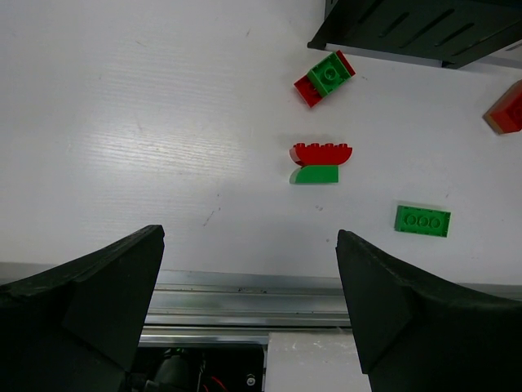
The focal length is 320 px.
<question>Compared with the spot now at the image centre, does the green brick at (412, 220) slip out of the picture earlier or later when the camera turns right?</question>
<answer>Later</answer>
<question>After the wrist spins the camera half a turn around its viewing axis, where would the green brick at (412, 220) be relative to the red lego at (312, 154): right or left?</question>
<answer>Left</answer>
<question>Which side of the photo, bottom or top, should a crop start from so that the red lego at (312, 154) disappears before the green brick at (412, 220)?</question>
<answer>Top</answer>
